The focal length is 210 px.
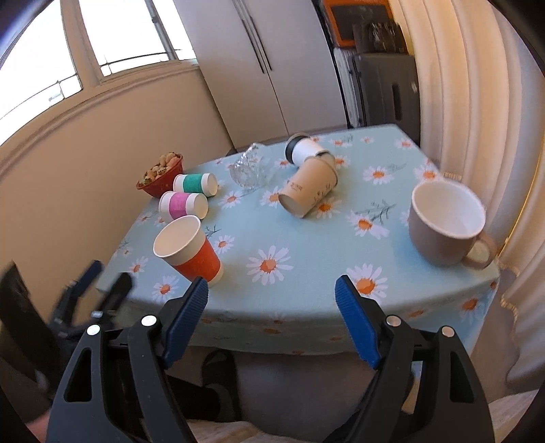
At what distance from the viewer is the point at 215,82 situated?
53.75 inches

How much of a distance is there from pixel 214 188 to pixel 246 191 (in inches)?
3.44

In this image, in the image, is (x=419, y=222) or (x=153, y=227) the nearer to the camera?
(x=419, y=222)

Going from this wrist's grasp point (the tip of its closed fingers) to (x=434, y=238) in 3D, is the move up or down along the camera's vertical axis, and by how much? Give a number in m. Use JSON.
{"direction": "up", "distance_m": 0.024}

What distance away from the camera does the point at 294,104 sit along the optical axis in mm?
1446

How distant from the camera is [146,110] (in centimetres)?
87.2

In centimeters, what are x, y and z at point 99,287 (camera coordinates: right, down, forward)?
(-43.1, 15.5, 38.1)

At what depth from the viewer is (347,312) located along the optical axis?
93 mm

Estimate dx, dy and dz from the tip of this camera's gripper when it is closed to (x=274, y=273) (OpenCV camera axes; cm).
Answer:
(0.5, 2.6, 14.6)

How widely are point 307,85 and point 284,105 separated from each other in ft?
0.824

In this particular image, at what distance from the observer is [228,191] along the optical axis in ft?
1.564

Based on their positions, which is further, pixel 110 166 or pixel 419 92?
pixel 419 92

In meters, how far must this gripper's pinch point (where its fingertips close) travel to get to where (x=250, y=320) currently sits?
0.151

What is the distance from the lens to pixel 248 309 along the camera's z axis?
0.813 ft

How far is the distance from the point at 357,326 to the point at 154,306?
1.133 ft

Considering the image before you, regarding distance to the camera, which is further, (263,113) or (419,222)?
(263,113)

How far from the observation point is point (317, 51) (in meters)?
1.095

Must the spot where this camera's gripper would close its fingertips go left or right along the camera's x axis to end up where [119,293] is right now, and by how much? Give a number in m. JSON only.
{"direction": "left", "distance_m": 0.126}

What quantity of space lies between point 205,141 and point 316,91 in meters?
0.933

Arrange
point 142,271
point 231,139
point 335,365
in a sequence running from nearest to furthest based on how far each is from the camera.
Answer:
point 142,271 → point 335,365 → point 231,139

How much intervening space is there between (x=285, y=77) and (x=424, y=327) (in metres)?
1.668

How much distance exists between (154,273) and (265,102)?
5.138 ft

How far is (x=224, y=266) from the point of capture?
0.312m

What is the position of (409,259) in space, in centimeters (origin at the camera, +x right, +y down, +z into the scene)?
(17.5, 4.1, 21.7)

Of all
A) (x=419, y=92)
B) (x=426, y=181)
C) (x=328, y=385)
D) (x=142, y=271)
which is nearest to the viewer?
(x=426, y=181)

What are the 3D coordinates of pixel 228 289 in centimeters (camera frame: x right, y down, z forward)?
(-5.8, 8.7, 27.9)

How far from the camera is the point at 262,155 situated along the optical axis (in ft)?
1.421
